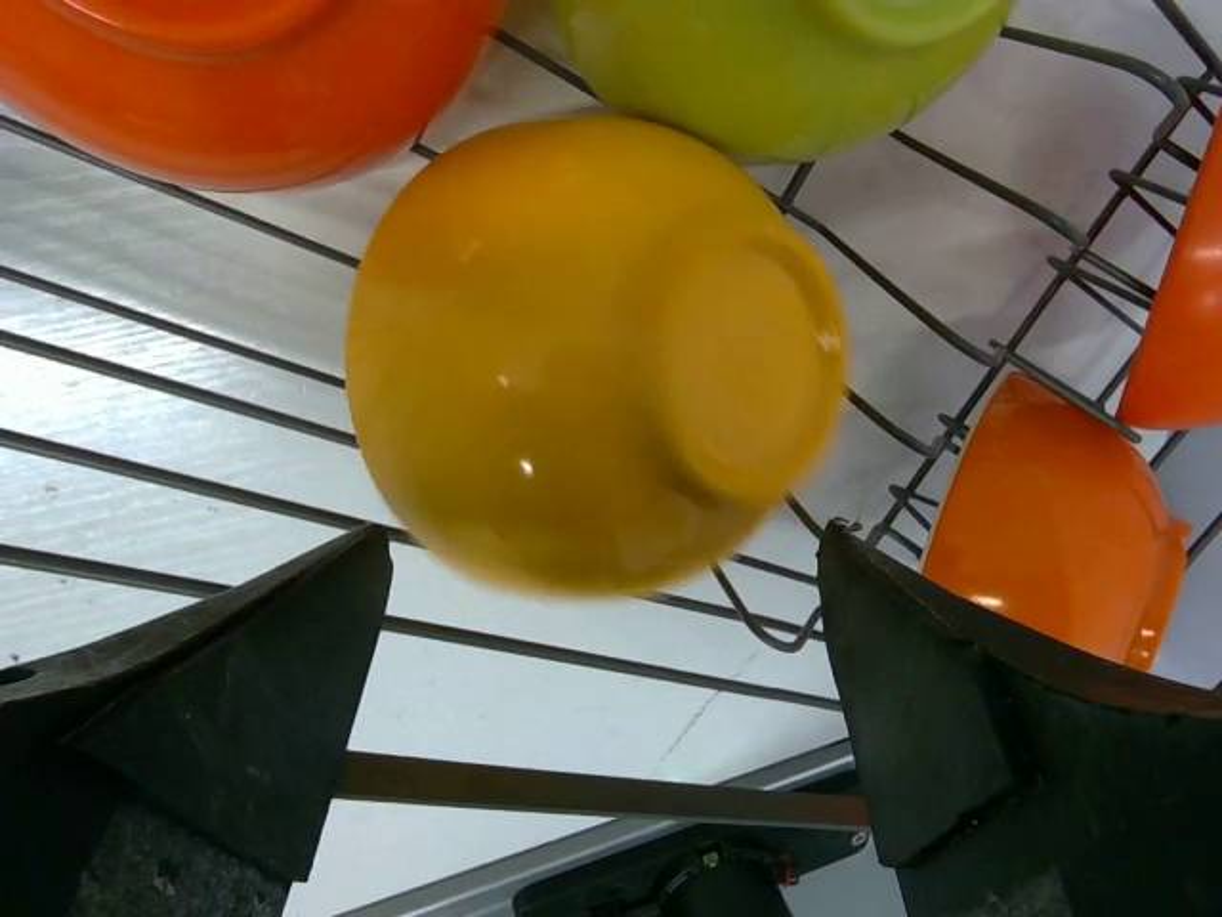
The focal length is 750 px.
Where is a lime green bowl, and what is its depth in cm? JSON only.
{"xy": [791, 81], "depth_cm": 13.8}
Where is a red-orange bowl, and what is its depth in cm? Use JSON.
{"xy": [205, 94], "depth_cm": 10.9}
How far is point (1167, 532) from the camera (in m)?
0.206
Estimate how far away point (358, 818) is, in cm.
30.4
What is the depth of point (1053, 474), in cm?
20.1
